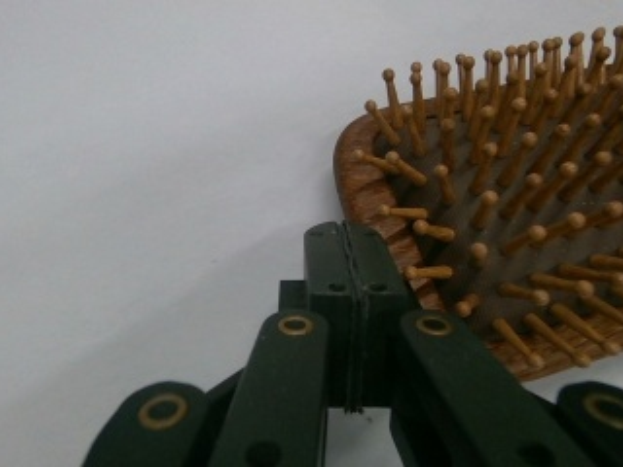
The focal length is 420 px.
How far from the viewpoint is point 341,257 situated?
83 mm

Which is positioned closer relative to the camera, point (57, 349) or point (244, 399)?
point (244, 399)

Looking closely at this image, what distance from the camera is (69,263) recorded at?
0.114 meters

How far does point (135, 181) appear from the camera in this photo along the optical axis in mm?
128

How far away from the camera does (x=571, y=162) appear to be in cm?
10.2

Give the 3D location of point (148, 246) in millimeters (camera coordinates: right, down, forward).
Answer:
(-46, 4, 118)

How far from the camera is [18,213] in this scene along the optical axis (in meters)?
0.121

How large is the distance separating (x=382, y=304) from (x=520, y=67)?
0.075m

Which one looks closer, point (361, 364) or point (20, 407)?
point (361, 364)

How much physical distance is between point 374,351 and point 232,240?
0.062 metres

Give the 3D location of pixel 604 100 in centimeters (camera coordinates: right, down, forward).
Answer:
(7.2, -3.3, 10.6)

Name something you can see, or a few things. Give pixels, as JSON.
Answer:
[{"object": "hairbrush", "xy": [555, 213]}]

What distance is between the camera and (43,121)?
138 mm

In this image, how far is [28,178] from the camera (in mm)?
127

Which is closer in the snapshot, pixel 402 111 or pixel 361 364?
pixel 361 364

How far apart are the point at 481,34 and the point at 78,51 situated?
0.157m

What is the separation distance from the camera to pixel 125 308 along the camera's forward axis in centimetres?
10.9

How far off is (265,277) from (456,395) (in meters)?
0.070
